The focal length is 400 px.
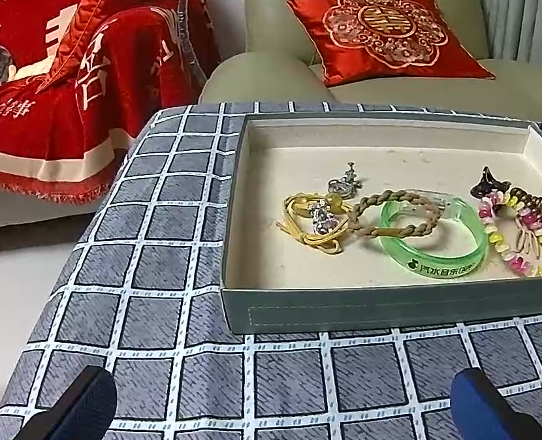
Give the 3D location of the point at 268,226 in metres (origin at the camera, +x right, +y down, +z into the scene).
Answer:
(-0.002, 0.004, 0.276)

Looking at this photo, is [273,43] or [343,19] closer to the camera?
[343,19]

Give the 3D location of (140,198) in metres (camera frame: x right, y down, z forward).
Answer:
(-0.104, -0.018, 0.309)

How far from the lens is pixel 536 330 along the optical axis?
19.4 centimetres

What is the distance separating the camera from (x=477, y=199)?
29.3 centimetres

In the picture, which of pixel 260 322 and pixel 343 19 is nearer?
pixel 260 322

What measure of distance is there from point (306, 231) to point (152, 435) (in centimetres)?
16.1

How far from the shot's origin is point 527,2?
942 mm

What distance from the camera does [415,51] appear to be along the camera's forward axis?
2.748 feet

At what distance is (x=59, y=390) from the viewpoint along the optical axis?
178 mm

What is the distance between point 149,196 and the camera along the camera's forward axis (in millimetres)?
309

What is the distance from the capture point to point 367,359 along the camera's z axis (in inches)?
7.55

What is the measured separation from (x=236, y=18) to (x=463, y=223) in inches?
59.13

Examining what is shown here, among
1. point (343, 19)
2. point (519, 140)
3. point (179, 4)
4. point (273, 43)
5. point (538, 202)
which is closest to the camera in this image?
point (538, 202)

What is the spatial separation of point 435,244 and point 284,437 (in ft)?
0.52

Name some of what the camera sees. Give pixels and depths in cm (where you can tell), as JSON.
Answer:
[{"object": "green bangle", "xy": [435, 252]}, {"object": "pastel bead bracelet", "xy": [507, 232]}, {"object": "red cushion", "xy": [383, 33], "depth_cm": 85.5}, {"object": "red cover", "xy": [33, 25], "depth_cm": 116.5}, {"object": "braided tan bracelet", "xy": [393, 209]}, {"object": "grey-green jewelry tray", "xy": [429, 307], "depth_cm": 19.4}]

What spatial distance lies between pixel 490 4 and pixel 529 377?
1403 millimetres

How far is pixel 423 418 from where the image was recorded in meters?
0.16
